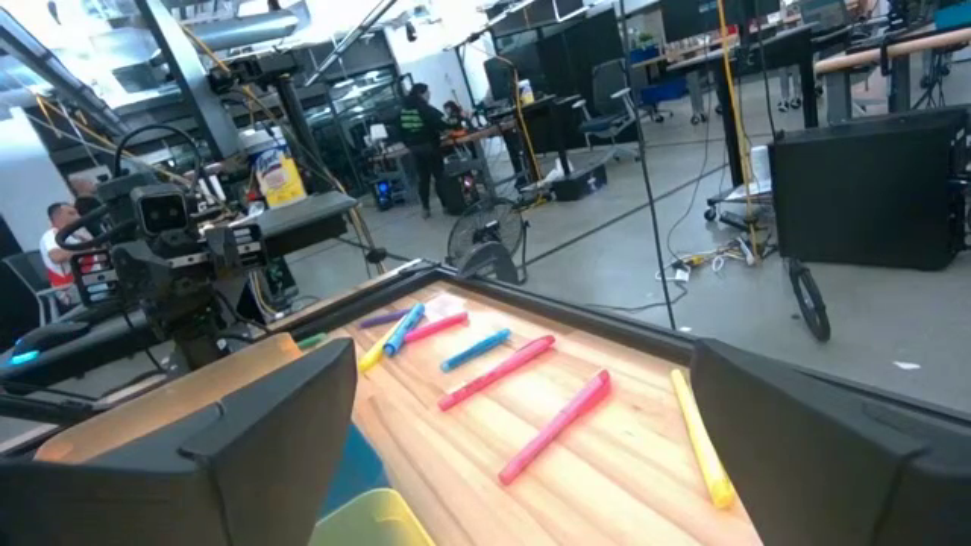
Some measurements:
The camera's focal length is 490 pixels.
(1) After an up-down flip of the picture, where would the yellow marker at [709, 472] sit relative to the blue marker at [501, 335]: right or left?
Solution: Right
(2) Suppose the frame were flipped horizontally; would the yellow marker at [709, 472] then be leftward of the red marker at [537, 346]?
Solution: Yes
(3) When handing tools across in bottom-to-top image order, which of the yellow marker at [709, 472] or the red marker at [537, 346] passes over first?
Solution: The yellow marker
